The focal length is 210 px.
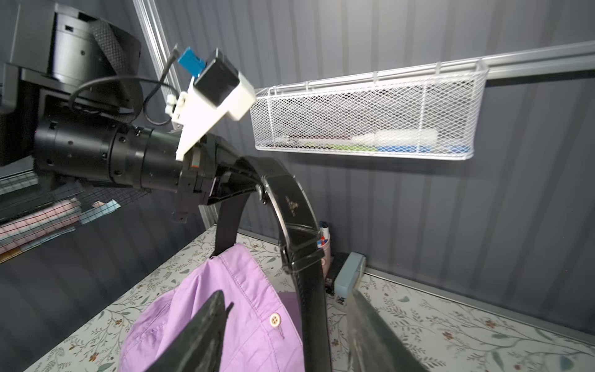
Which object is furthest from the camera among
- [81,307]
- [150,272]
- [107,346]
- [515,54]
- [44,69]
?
[150,272]

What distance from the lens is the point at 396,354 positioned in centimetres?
6.2

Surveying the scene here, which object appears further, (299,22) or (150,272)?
(150,272)

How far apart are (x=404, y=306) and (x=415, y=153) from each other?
0.349 metres

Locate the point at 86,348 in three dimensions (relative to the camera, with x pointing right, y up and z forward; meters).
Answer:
(-0.475, -0.367, 0.491)

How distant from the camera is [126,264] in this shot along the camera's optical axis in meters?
0.667

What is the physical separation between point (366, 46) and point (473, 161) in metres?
0.287

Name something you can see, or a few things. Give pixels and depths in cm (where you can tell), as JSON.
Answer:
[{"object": "trousers", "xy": [226, 305]}, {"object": "belt", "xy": [226, 222]}, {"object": "button", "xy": [275, 319], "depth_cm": 23.8}]

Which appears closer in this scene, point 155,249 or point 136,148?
point 136,148

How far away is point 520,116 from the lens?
0.338m

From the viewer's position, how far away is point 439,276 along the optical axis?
509 millimetres

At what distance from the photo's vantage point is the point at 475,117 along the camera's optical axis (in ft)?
0.907

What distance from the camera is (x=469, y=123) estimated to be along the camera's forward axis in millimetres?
281

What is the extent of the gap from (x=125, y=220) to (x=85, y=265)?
141 millimetres

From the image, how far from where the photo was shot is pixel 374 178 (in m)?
0.499

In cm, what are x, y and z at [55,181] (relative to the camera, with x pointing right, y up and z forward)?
(-21.1, 0.0, 18.8)

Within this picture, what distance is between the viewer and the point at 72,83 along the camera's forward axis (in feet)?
0.541

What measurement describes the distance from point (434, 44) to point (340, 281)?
1.538ft
